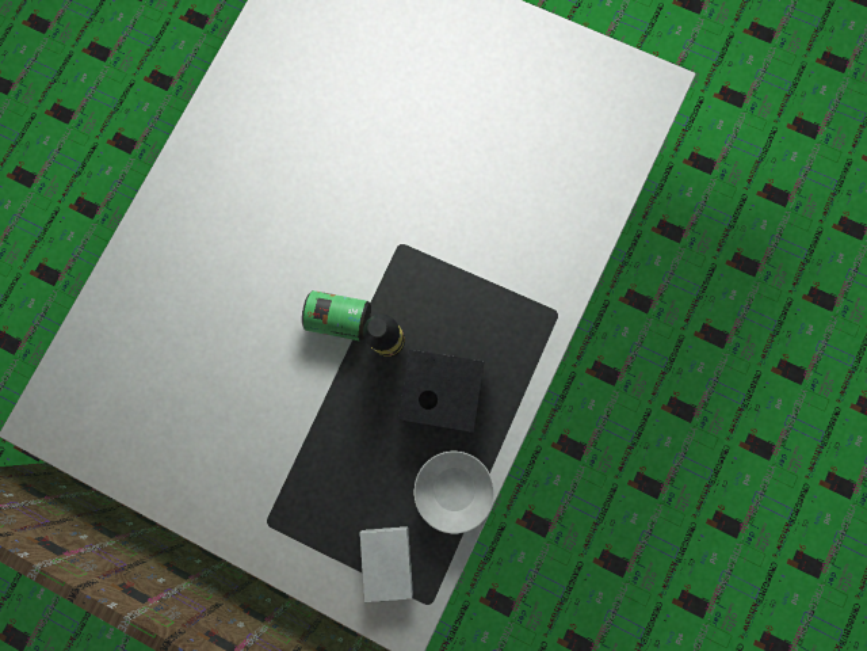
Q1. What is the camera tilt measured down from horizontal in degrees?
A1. about 81 deg

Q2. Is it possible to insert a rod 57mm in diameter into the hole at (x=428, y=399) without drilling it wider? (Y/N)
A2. N

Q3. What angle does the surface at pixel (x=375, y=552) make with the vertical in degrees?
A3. about 90 deg

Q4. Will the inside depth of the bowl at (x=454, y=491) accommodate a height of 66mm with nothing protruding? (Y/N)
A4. N

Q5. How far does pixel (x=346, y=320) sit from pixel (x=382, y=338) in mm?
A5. about 108mm

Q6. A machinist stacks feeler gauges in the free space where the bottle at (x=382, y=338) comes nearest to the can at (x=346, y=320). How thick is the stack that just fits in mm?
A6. about 11mm

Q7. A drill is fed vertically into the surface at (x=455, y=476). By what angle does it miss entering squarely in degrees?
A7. about 0 deg

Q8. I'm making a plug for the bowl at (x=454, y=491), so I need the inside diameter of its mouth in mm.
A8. about 133mm

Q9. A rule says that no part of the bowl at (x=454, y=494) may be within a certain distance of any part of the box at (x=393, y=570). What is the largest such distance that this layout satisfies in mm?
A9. about 38mm

